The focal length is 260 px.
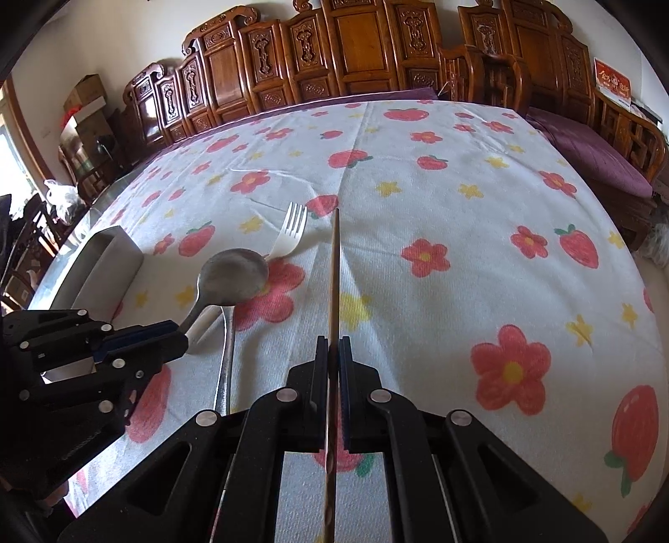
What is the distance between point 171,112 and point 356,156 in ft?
5.242

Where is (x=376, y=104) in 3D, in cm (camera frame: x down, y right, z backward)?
(-35.8, 8.8, -42.5)

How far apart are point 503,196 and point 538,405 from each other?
18.9cm

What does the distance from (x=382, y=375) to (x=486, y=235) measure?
0.442ft

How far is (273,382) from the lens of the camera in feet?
0.467

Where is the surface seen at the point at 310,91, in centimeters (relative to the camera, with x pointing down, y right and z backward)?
(-87.5, -10.2, -94.4)

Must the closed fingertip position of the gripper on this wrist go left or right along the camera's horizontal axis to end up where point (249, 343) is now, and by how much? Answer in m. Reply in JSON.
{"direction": "left", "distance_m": 0.057}

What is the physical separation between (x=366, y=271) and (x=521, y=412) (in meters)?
0.137

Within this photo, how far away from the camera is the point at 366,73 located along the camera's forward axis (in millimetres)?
831

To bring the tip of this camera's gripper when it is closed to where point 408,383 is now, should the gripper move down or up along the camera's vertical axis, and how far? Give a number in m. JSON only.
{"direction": "down", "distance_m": 0.018}

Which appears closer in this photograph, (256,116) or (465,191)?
(465,191)

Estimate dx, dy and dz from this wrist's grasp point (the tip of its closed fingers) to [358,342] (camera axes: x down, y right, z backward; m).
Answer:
(-0.001, 0.014, -0.019)

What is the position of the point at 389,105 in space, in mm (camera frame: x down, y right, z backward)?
(-343, 109, -408)

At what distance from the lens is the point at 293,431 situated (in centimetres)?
6.7

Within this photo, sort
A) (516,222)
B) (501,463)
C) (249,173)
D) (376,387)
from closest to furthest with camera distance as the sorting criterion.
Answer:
1. (501,463)
2. (376,387)
3. (516,222)
4. (249,173)

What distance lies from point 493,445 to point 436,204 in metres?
0.199

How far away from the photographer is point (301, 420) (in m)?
0.072

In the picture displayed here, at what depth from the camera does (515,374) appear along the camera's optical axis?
0.113 m

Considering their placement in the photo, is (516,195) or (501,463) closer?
(501,463)

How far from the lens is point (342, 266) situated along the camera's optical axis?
0.606 ft

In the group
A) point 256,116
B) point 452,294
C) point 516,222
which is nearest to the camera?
point 452,294

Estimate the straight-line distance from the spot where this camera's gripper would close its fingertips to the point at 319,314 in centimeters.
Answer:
4.1

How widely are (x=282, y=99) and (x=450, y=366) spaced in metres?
1.303

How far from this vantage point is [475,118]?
1.072 ft

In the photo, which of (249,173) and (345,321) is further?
(249,173)

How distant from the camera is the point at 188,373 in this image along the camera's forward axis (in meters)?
0.155

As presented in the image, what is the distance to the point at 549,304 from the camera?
12.9cm
